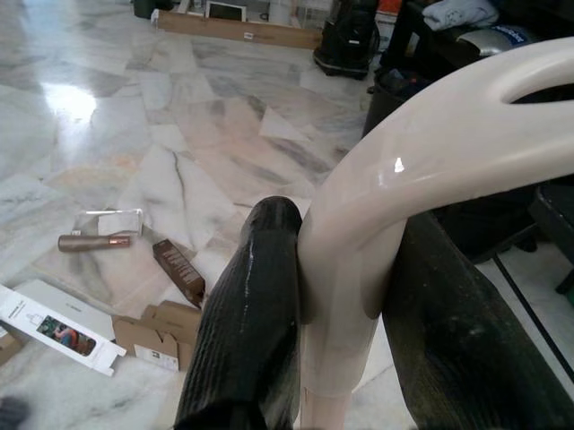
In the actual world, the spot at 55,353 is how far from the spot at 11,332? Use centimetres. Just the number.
9.5
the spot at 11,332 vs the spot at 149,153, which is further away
spot at 149,153
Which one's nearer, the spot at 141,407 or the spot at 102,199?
spot at 141,407
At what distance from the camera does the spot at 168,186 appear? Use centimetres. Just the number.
108.8
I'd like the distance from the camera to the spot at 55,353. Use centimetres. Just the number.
69.8
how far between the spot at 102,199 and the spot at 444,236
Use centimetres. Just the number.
108.7
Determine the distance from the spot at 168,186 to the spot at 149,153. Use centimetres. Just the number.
17.8
